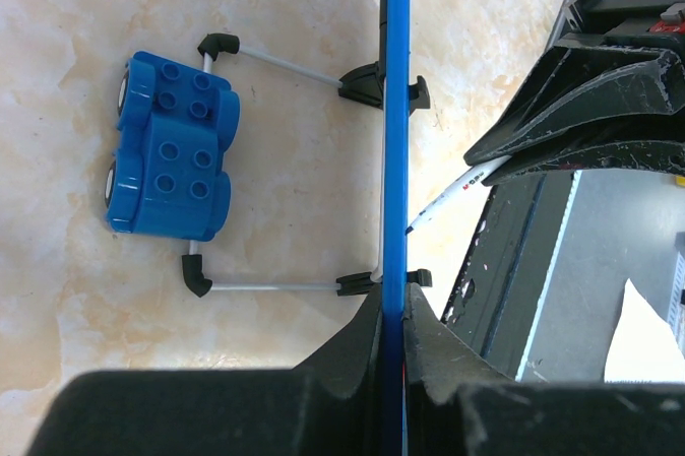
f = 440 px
Longest side of the blue toy brick car at (168, 191) — how long (centimeters)?

9.2

What distance separates the blue toy brick car at (168, 191) from the camera (centimeters)?

21.1

Along the viewing direction, how far away is the marker at (482, 171) (centimeters)?

25.5

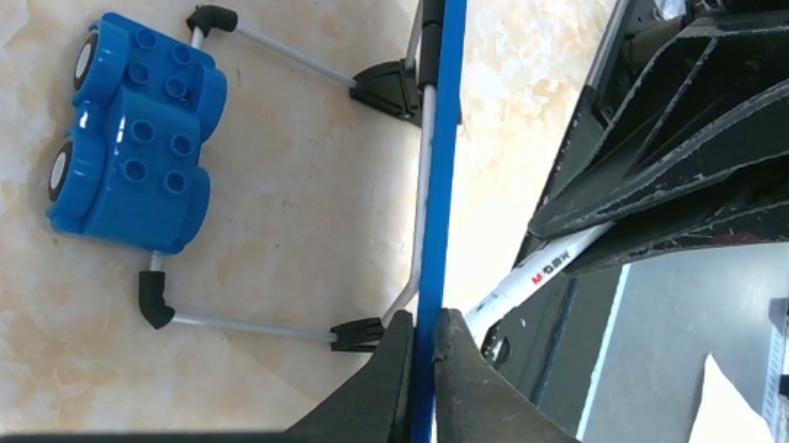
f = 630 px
Longest side of the blue plastic toy brick at (127, 184) — how long (centimeters)?

9.1

What distance separates the blue plastic toy brick at (127, 184) from the camera (centimeters)?

23.5

